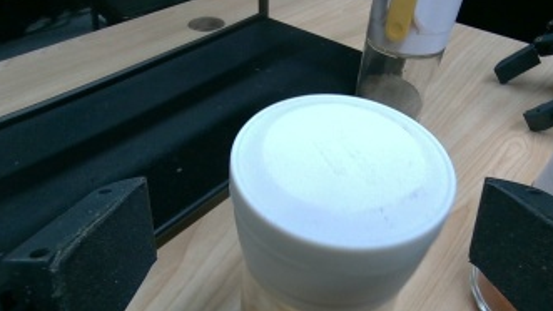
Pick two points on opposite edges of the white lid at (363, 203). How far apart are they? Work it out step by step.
True size ≈ 5.1 cm
Endpoints: (234, 203), (451, 203)
Size in pixels = 451 − 234 = 217 px
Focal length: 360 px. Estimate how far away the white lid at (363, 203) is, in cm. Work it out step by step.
Distance from the camera = focal length × true size / size in pixels = 360 × 5.1 / 217 = 8.5 cm
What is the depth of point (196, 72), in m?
0.368
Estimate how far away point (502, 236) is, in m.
0.087
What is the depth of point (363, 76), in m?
0.290
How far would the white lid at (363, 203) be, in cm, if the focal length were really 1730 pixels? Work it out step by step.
Distance from the camera = focal length × true size / size in pixels = 1730 × 5.1 / 217 = 40.7 cm
